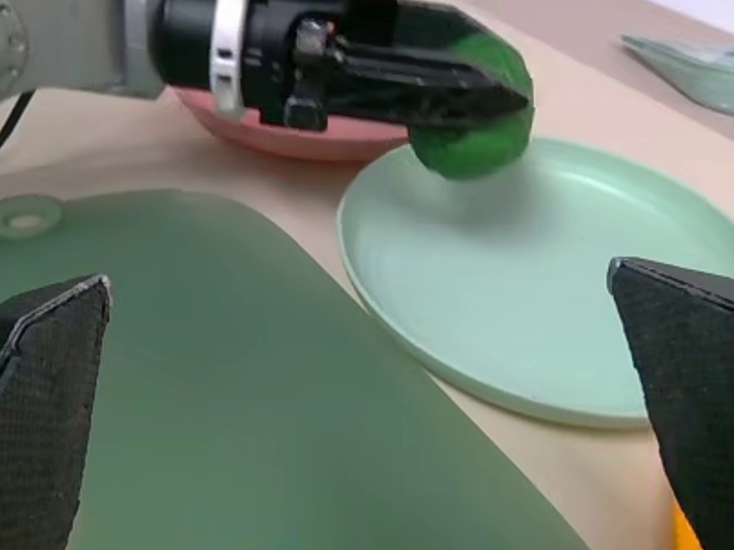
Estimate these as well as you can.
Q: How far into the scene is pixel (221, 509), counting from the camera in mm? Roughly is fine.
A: About 222 mm
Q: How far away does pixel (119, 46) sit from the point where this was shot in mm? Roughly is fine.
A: About 275 mm
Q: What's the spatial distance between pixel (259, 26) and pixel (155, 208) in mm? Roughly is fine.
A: About 115 mm
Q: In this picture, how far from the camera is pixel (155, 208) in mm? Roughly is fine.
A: About 342 mm
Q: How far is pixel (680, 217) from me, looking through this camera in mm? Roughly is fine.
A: About 381 mm
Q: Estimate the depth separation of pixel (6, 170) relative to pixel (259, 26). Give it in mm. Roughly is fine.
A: About 88 mm
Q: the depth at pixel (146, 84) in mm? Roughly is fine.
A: About 293 mm
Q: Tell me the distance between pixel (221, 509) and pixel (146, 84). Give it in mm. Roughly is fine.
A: About 175 mm
